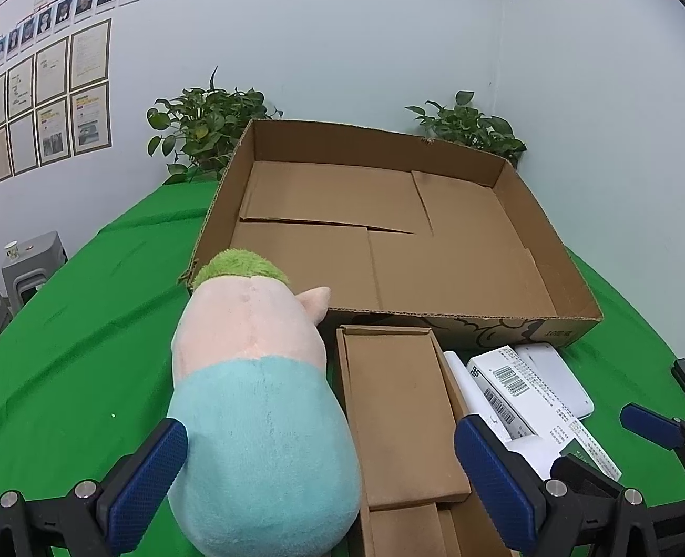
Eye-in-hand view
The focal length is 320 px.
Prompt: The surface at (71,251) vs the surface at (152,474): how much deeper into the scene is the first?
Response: 1.210 m.

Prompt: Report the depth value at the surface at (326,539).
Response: 0.103 m.

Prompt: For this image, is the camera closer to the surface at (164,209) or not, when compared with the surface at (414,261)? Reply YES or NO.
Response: NO.

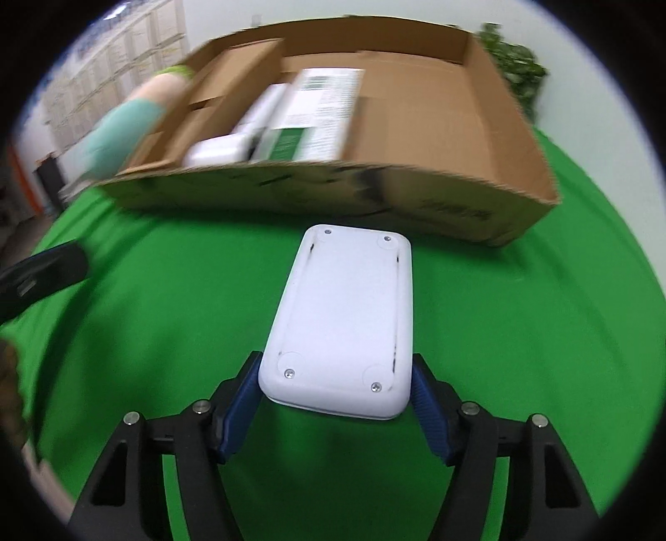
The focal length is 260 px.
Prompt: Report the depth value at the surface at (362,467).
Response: 0.096 m.

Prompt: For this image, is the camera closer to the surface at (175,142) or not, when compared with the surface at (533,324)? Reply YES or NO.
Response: NO.

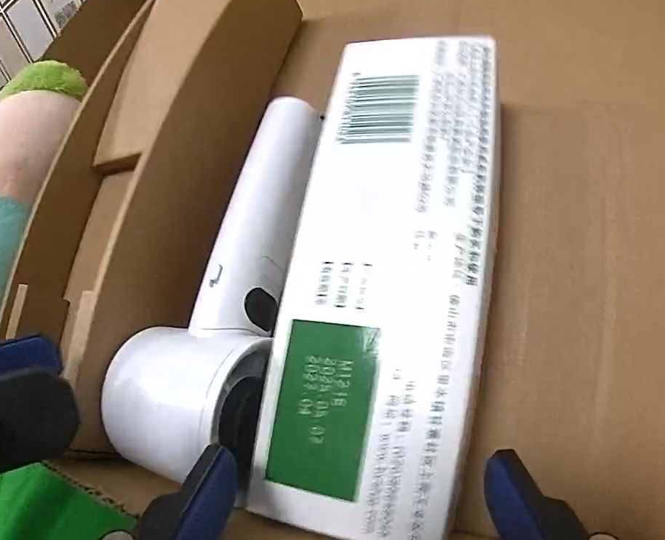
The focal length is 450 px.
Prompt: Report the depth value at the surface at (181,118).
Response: 0.186 m.

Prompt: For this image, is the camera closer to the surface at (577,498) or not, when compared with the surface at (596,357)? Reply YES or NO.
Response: YES.

